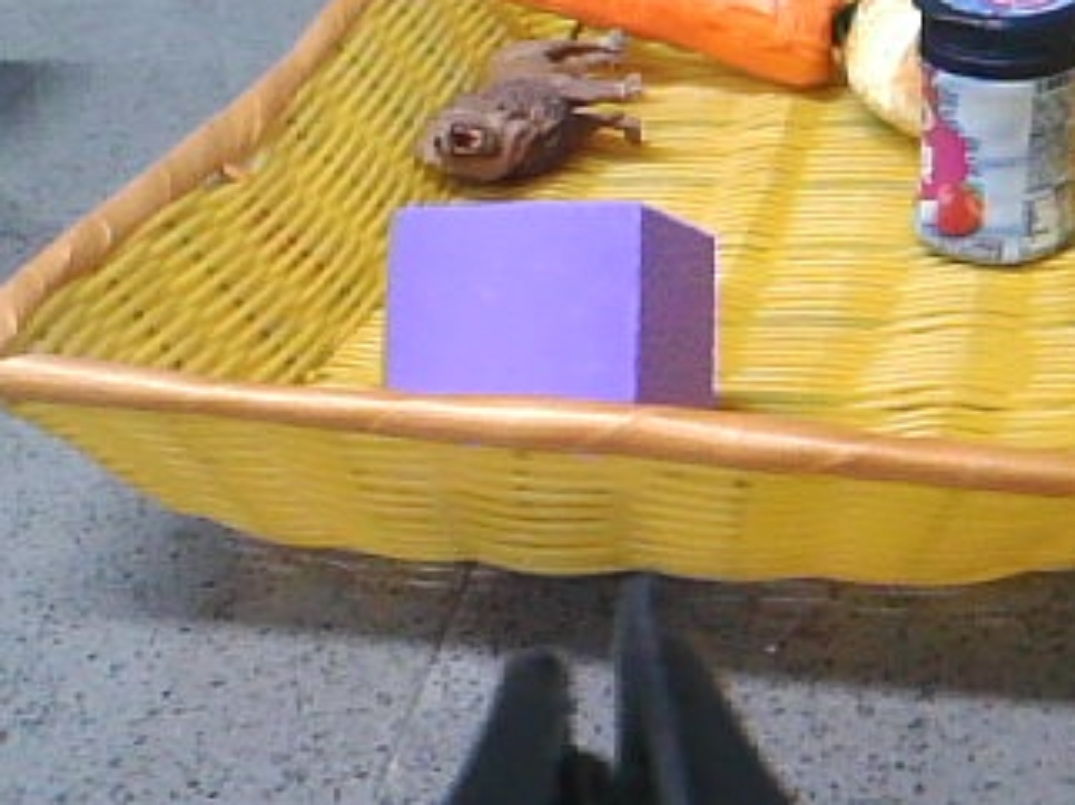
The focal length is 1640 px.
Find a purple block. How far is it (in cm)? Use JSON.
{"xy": [545, 302], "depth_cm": 34.7}
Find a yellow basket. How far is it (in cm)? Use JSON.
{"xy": [656, 449], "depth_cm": 31.7}
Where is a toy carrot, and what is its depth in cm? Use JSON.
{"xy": [662, 15], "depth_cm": 60.3}
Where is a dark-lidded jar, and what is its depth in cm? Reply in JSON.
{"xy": [996, 111], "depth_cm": 46.1}
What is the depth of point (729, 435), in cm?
31.5
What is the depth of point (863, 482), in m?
0.314
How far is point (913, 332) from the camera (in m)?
0.466
